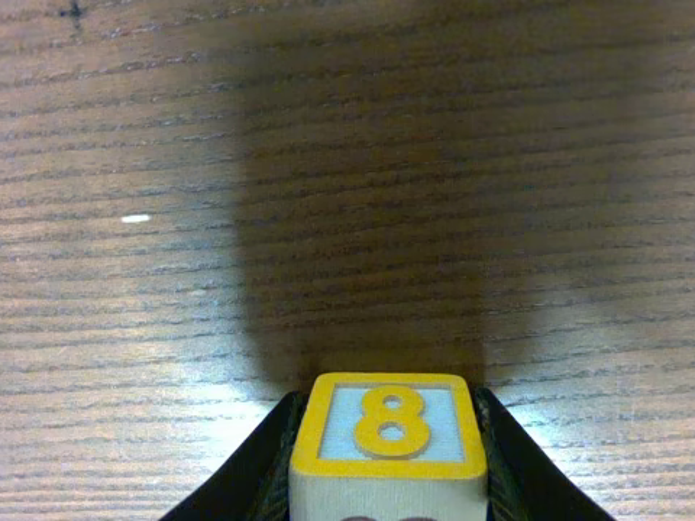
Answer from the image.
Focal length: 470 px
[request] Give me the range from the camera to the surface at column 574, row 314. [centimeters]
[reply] 8.6 centimeters
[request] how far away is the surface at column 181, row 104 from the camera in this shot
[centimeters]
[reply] 8.3 centimeters
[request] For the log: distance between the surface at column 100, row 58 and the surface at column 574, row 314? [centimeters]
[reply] 9.6 centimeters
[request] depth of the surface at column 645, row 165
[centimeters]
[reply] 7.6 centimeters
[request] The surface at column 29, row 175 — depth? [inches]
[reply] 3.6 inches
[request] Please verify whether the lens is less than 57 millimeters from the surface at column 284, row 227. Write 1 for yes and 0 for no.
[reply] 0
